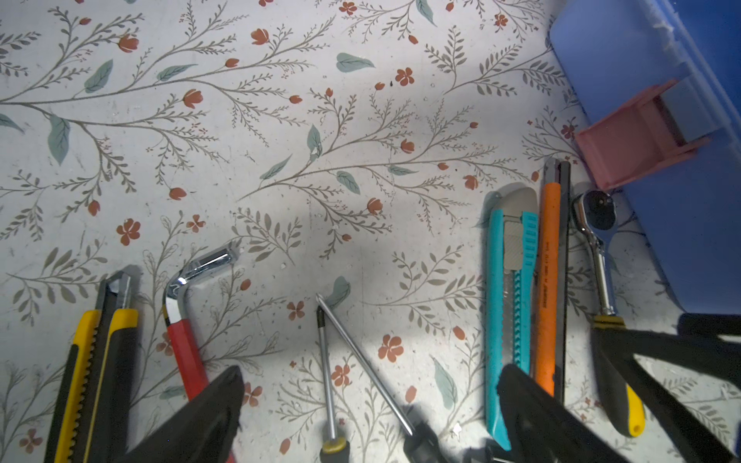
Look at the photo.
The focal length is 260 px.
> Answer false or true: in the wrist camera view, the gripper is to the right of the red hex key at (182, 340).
True
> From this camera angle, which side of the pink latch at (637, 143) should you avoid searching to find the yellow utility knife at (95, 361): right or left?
Right
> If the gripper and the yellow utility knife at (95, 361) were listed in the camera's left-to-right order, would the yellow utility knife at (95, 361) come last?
No
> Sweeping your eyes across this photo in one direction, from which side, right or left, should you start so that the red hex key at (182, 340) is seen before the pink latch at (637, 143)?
Left
